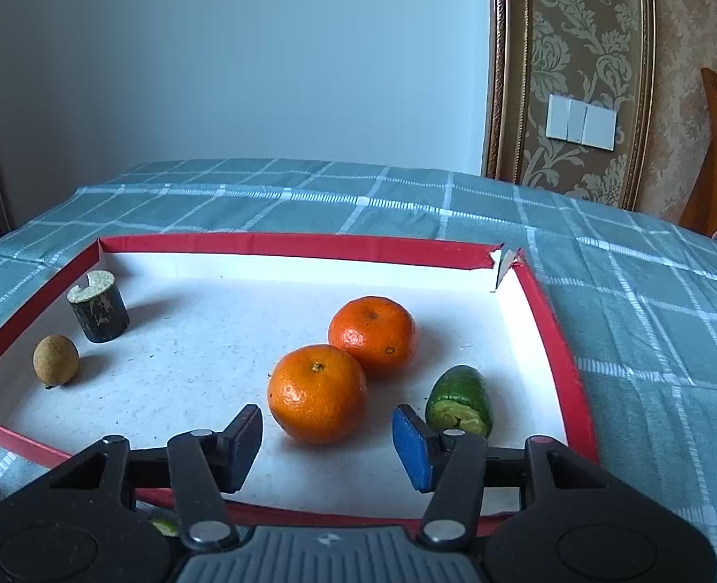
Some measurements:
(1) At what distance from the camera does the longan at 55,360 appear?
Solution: 6.7 in
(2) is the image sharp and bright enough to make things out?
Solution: Yes, it's reasonably sharp with soft, cool light, though the wall at the upper left is a bit dim.
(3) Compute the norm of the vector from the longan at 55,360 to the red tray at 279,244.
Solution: 6.5 in
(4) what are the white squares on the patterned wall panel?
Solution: They look like a row of wall light switches.
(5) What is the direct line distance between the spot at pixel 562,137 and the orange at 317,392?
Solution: 30.4 in
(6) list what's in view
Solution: A black gripper, a shallow white box with a red rim holding two orange citrus fruits, a cut green vegetable piece, a small brown round fruit and a dark cylinder with a pale top, all on a checked cloth, with a wall and switches behind.
